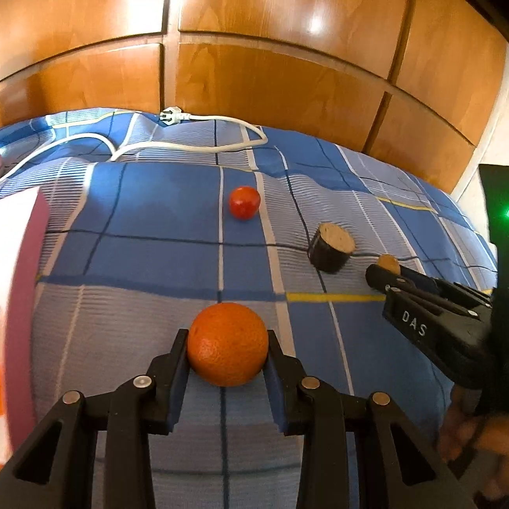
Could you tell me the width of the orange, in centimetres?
Around 3.5 cm, I'd say.
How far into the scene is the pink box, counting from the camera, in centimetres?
I'd estimate 11.1 cm.
